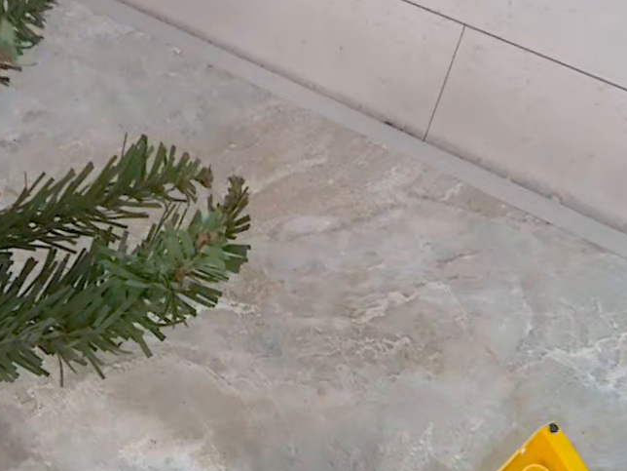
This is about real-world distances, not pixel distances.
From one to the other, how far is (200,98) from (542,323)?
0.274m

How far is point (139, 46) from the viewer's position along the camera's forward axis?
509mm

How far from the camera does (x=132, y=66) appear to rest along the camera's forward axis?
49.5 cm

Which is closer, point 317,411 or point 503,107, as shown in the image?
point 317,411

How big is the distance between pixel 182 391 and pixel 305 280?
10.1 cm

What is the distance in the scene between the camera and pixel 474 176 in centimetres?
47.7

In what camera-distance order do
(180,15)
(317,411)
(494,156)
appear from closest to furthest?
(317,411) < (494,156) < (180,15)

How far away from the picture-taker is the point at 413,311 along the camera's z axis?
0.401m

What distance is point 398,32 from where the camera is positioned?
0.464 metres

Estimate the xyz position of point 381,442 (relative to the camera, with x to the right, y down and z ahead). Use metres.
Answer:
(0.034, 0.105, 0.350)

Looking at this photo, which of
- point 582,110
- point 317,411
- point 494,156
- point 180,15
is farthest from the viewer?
point 180,15

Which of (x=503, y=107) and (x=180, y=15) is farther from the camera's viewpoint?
(x=180, y=15)

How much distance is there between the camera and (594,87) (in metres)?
0.428

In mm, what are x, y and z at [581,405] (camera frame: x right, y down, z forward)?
(147, 91, 379)

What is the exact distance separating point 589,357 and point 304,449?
17.8 centimetres

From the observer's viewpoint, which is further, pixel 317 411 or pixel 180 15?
pixel 180 15

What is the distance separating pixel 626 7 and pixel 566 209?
0.128 metres

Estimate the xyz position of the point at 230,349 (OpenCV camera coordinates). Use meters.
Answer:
(-0.050, 0.063, 0.371)

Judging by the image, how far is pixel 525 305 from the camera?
413 millimetres

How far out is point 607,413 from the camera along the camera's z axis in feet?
1.239

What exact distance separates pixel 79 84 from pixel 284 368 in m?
0.259

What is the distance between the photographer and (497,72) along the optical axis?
1.483 ft

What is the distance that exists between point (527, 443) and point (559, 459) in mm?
17
